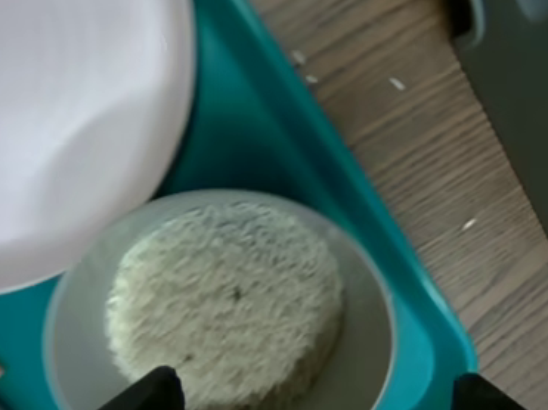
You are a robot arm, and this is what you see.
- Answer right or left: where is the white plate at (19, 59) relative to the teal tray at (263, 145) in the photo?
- left
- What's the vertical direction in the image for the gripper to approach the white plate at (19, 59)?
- up
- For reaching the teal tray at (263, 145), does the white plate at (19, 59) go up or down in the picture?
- down
